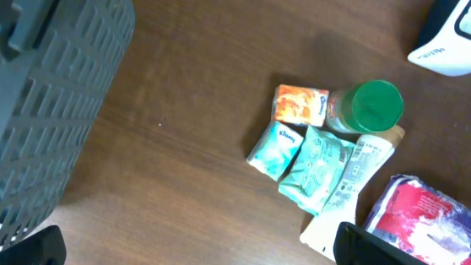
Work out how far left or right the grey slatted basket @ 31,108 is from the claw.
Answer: left 12.6 centimetres
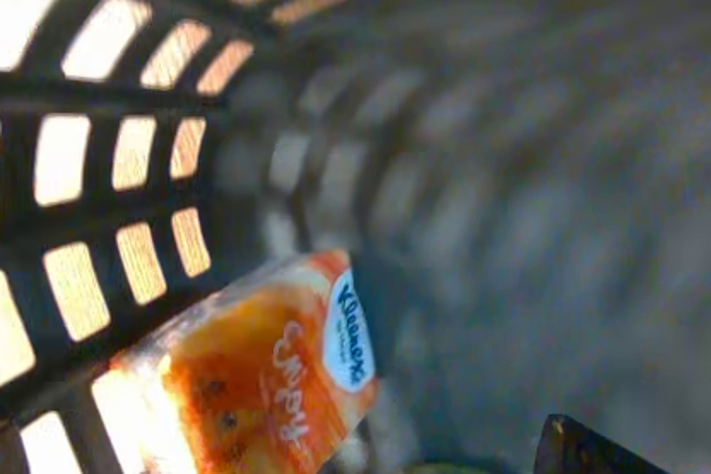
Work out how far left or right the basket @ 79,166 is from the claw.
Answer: left 4.5 centimetres
